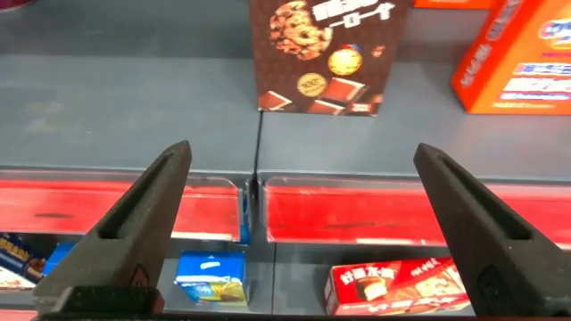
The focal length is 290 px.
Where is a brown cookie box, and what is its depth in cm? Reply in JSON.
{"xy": [321, 53], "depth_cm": 19.3}
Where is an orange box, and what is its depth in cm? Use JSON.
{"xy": [517, 53], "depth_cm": 19.5}
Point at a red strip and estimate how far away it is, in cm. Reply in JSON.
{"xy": [357, 214], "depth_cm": 19.5}
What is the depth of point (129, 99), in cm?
24.3
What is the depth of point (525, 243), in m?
0.07
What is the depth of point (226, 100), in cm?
24.3
